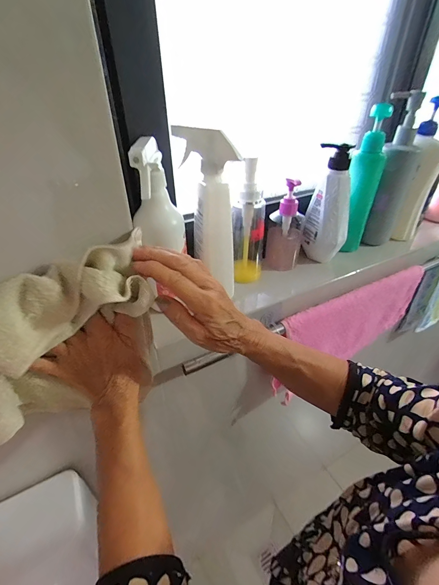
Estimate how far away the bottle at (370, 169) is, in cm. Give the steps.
Edge pixels: (386, 103), (341, 252)
Actual span: about 30.3 cm
Span in the image = sqrt((386 - 341)^2 + (252 - 103)^2) = 156 px
Focal length: about 290 px
Depth = focal length * actual span / span in the image = 290 * 30.3 / 156 = 56.3 cm
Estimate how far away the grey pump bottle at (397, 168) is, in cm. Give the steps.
Edge pixels: (412, 89), (381, 244)
Actual span: about 31.0 cm
Span in the image = sqrt((412 - 381)^2 + (244 - 89)^2) = 158 px
Depth = focal length * actual span / span in the image = 290 * 31.0 / 158 = 56.9 cm
